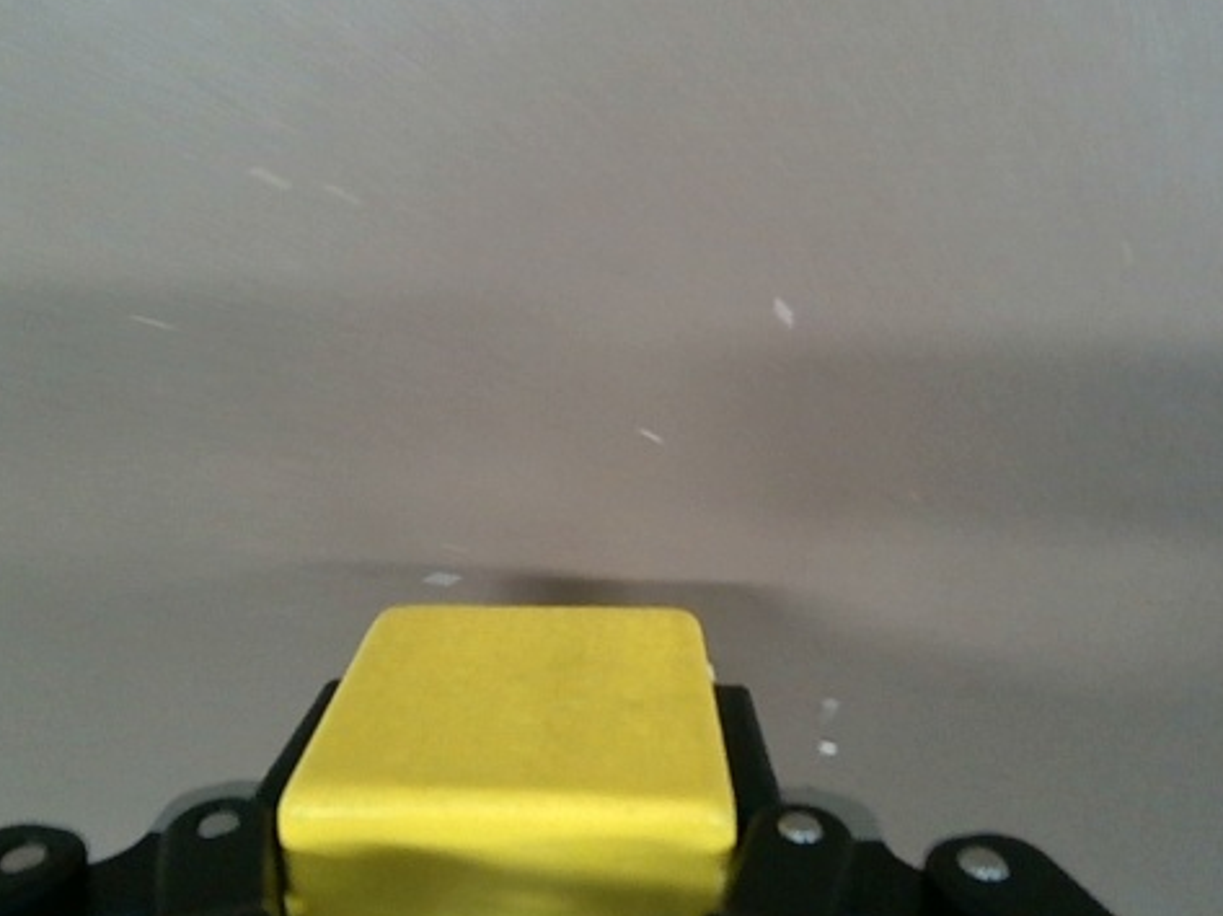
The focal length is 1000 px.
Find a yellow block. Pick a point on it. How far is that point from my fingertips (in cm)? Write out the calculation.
Where the fingertips would meet: pixel (542, 741), depth ~ 16.4 cm
Yellow block: pixel (508, 806), depth ~ 10.6 cm
Forward = object depth - fingertip depth = 10.6 - 16.4 = -5.8 cm
Right of the fingertips ~ 0.0 cm
Down from the fingertips ~ -1.4 cm
Total distance = sqrt(forward**2 + right**2 + down**2) = sqrt((-5.8)**2 + 0.0**2 + (-1.4)**2) = 6.0 cm
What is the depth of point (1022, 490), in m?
0.17
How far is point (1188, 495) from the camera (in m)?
0.17
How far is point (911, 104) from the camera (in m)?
0.16
